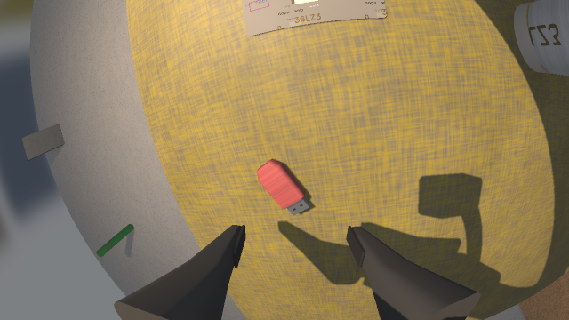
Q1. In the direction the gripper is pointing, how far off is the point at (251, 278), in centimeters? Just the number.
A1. 6

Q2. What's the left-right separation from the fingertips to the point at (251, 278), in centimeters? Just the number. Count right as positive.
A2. -4

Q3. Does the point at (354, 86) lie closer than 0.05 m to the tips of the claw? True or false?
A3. False

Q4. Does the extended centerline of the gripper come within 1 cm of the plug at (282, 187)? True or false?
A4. False

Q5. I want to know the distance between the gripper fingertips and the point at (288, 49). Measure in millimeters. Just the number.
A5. 112

